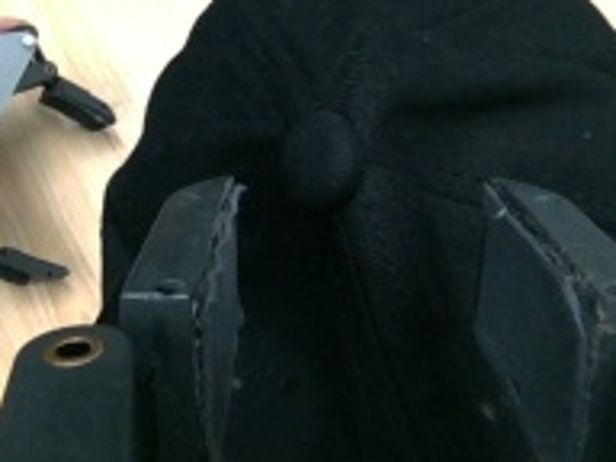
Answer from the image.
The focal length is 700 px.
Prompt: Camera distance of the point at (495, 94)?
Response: 0.125 m.

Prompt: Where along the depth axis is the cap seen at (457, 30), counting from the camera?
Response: 0.133 m.

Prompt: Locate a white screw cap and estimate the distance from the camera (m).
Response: There isn't a white screw cap in this view.

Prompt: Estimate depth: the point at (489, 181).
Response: 0.114 m.

